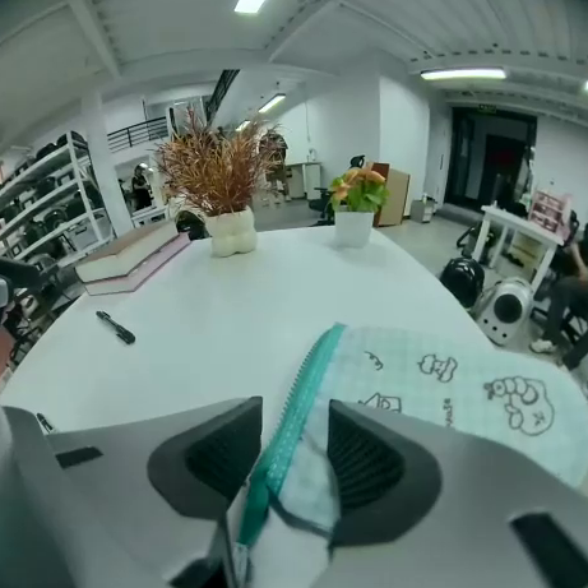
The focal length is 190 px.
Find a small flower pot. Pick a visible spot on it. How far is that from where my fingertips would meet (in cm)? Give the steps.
Where the fingertips would meet: pixel (283, 398), depth: about 10.7 cm
Small flower pot: pixel (234, 234), depth: about 33.2 cm
Ahead = object depth - fingertip depth = 33.2 - 10.7 = 22.5 cm
Right of the fingertips: about -10.5 cm
Down from the fingertips: about -18.8 cm
Distance = sqrt(ahead^2 + right^2 + down^2) = sqrt(22.5^2 + (-10.5)^2 + (-18.8)^2) = 31.1 cm
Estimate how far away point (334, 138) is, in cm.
265.6
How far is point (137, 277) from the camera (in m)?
0.294
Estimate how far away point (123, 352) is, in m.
0.176
